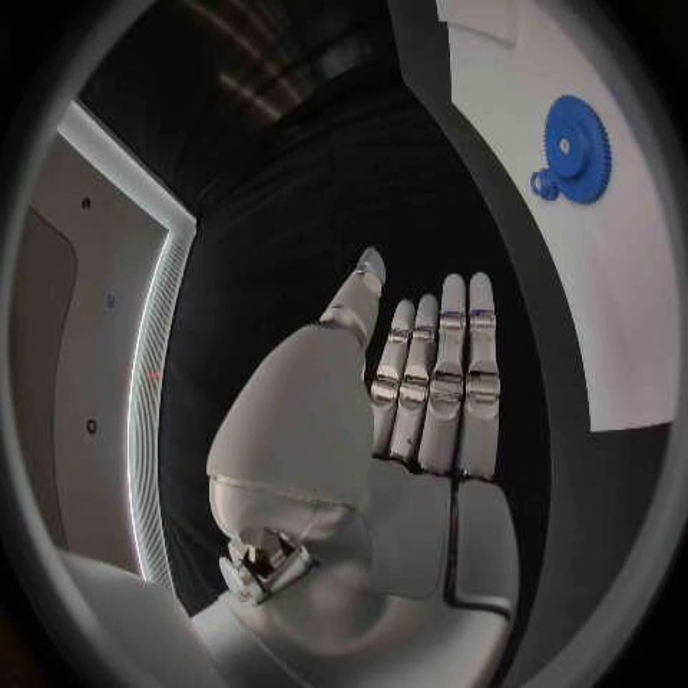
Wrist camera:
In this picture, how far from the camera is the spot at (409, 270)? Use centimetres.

62.0cm

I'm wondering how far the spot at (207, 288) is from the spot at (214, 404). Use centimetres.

59.2cm

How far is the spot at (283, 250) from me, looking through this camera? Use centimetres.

83.2cm

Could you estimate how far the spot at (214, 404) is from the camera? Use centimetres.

77.8cm

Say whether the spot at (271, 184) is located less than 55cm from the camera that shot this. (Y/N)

N

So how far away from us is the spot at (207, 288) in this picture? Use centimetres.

99.8cm

